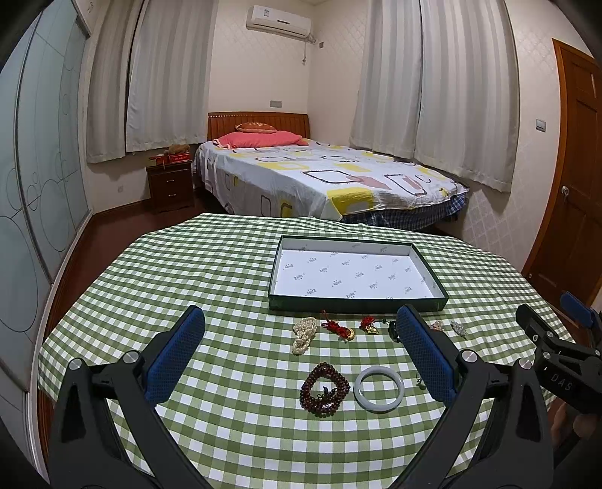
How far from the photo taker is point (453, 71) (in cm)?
114.2

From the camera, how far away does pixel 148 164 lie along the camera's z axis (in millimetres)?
1788

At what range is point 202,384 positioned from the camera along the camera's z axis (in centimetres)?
24.0

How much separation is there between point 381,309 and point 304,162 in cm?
105.7

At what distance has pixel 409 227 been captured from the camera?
1.13 metres

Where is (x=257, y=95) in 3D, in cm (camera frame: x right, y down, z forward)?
(-53.1, -178.0, 237.0)

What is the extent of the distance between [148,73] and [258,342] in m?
2.56

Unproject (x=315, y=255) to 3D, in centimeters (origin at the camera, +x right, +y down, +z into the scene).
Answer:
(3.2, 2.8, 53.4)

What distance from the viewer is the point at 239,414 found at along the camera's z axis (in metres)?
0.21

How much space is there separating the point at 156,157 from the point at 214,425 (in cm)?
227.1

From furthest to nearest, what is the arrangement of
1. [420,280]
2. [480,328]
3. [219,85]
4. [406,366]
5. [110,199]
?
[219,85]
[110,199]
[420,280]
[480,328]
[406,366]

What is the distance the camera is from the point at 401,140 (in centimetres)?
176.8

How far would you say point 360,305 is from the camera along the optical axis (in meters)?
0.36

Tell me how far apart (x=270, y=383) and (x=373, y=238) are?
1.503ft

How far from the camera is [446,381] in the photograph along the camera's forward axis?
0.198 feet

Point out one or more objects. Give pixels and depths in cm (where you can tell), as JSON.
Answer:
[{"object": "shallow dark green box", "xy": [356, 303], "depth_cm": 36.2}, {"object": "white bangle", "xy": [379, 389]}, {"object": "bed", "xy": [320, 177], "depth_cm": 95.1}, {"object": "nightstand", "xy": [170, 188], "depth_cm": 192.5}, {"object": "brown bead string", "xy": [324, 388]}, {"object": "pearl strand", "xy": [304, 334]}]

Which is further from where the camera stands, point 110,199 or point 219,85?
point 219,85

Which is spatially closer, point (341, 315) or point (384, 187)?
point (341, 315)
